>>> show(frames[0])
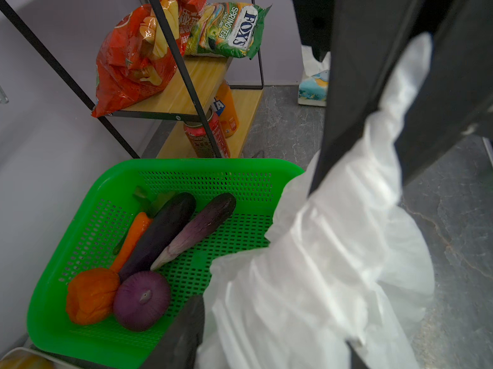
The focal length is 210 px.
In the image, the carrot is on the left.
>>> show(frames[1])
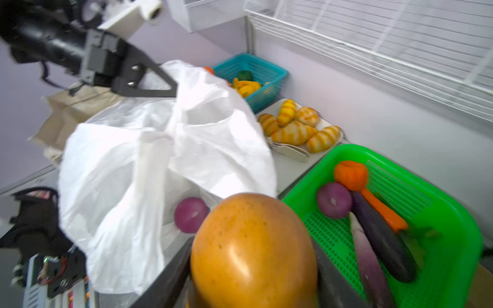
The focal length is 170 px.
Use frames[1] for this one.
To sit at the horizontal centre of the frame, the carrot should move left.
